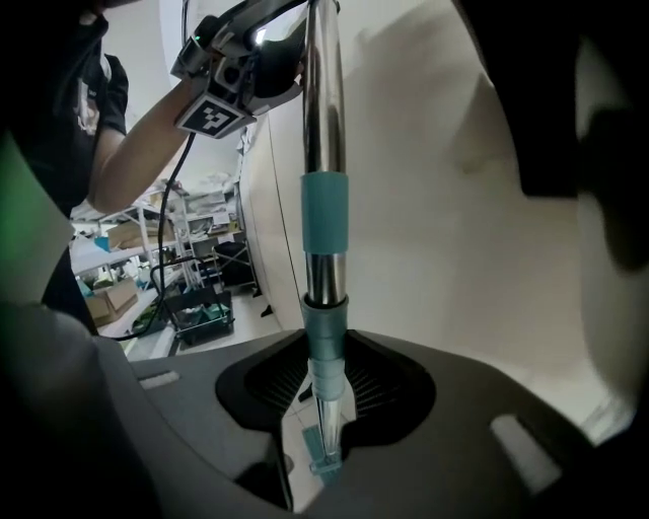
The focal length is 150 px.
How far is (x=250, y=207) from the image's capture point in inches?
47.16

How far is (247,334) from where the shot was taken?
131.7 centimetres

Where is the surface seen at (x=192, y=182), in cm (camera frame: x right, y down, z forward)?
(-251.3, -139.1, 216.7)

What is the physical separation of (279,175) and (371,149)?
338mm

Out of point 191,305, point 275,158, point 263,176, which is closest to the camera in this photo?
point 275,158

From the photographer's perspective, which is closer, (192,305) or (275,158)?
(275,158)

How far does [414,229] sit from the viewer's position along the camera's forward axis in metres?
0.16

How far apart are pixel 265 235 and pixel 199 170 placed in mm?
2836

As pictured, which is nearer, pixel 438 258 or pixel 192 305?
pixel 438 258

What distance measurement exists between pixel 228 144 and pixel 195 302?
2.41 m

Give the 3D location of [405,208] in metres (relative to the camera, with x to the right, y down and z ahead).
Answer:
(0.091, -0.055, 0.158)

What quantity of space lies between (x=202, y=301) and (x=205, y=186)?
7.414 ft

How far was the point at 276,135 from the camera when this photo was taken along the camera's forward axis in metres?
0.36

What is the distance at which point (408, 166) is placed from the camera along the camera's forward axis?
0.453ft

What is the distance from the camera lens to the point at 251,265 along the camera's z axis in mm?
2029

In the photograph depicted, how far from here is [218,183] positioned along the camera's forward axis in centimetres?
229.3

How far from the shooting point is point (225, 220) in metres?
2.63
